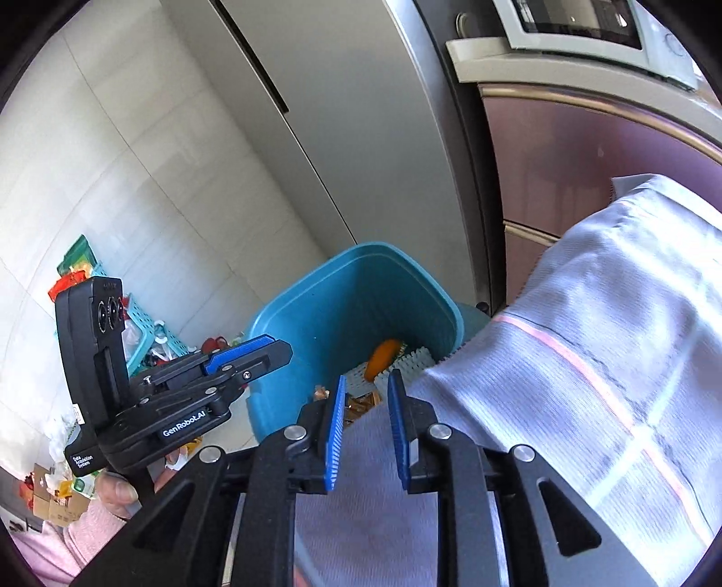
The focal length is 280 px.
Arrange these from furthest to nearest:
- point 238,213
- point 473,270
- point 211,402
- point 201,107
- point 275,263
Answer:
point 275,263 → point 238,213 → point 201,107 → point 473,270 → point 211,402

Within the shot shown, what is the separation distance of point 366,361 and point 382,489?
326 mm

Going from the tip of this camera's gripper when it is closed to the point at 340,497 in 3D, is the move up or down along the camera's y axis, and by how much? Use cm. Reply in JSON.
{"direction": "down", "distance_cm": 4.6}

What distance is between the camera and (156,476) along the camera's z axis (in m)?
0.129

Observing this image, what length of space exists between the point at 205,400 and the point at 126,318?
1.026 m

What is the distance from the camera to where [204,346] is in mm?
1190

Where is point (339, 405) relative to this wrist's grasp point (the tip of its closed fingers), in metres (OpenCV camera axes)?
(-0.010, -0.001, -0.028)

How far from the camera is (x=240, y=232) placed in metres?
1.145

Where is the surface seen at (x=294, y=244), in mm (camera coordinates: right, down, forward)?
(-353, -352, 1357)

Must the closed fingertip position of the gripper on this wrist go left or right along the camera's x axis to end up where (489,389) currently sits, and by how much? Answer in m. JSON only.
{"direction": "right", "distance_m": 0.054}

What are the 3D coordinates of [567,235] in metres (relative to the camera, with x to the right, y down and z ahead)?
(0.144, -0.055, 0.152)

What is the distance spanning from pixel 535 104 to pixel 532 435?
0.489 meters

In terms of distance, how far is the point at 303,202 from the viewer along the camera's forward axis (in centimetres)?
111.0

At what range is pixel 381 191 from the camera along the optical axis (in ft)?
2.228

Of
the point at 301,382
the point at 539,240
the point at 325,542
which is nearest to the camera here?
the point at 325,542

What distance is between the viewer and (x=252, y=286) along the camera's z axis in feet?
4.294

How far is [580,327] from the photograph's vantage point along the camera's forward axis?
4.10 inches

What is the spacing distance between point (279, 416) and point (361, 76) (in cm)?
57.8

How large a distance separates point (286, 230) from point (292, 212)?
0.306 ft

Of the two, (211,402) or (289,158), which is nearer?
(211,402)

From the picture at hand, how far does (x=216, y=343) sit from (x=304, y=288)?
1.091m

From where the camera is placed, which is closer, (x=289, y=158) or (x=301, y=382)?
(x=301, y=382)

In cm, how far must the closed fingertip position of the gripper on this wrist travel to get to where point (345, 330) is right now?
25.6

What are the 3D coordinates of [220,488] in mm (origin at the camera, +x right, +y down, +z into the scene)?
(-41, 50, 60)

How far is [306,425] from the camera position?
88mm

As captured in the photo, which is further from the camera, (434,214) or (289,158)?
(289,158)

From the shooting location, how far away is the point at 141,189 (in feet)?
2.484
